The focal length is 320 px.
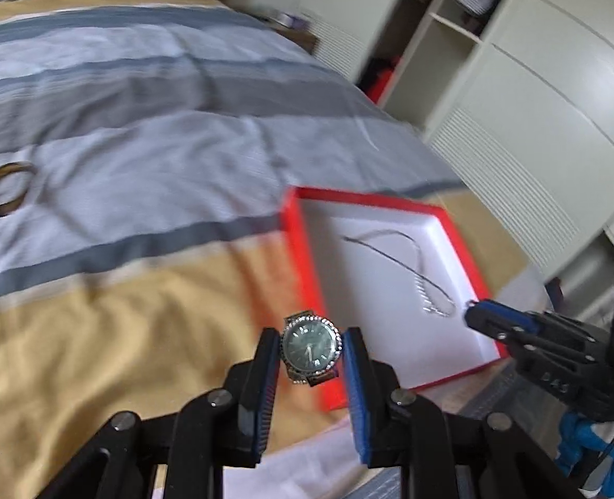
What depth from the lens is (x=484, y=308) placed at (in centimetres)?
21.7

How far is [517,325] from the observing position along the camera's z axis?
193 mm

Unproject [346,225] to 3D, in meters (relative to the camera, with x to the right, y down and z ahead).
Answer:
(0.044, -0.027, 0.356)

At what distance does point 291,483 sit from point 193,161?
31.5 centimetres

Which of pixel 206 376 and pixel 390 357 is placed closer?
pixel 206 376

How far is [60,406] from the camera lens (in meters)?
0.144

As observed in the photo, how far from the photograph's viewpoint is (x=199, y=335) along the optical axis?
0.218 metres

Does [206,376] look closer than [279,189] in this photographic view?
Yes

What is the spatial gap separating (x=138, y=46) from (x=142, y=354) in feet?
2.078

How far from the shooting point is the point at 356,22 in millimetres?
1341

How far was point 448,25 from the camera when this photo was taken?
1.056 meters

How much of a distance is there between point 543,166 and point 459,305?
0.906 metres

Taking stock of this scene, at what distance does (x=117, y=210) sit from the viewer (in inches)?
10.05

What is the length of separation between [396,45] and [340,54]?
0.306m

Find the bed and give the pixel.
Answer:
(108, 120)

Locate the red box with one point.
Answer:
[312,235]

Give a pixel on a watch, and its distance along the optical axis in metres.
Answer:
[310, 351], 0.112 metres

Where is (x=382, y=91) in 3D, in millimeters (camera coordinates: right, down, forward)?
(382, -808, 1471)

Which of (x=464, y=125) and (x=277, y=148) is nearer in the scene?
(x=277, y=148)

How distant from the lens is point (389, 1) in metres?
1.149
